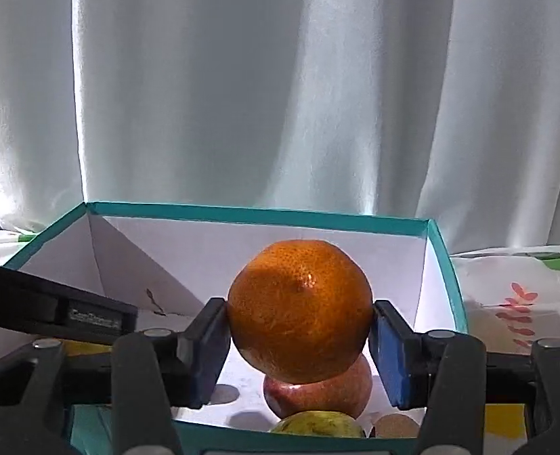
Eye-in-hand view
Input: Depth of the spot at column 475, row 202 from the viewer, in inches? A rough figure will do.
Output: Approx. 19 inches.
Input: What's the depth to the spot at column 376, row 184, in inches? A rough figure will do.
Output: Approx. 19 inches.
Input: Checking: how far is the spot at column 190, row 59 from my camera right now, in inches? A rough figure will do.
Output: Approx. 18 inches.
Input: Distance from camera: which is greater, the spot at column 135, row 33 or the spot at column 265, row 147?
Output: The spot at column 265, row 147.
